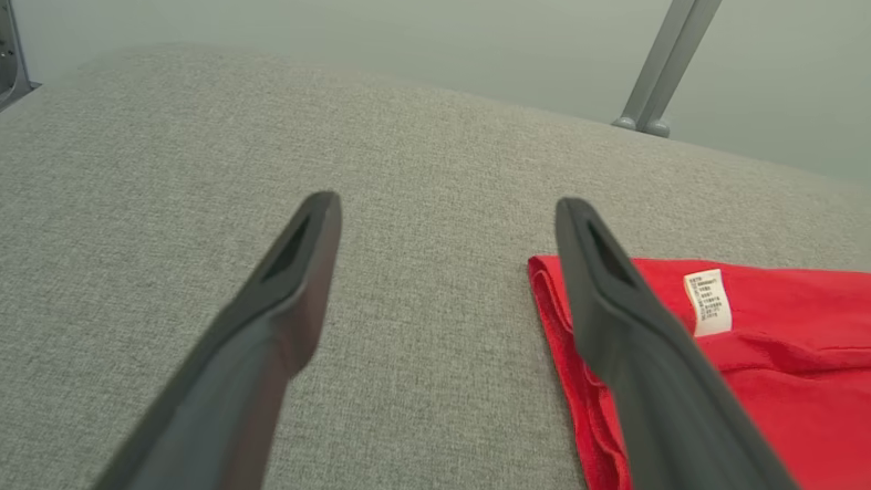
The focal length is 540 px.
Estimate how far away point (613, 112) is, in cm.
81.5
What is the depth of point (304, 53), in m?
0.792
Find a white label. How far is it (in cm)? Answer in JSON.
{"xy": [704, 287], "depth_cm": 30.0}
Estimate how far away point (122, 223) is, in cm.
28.4
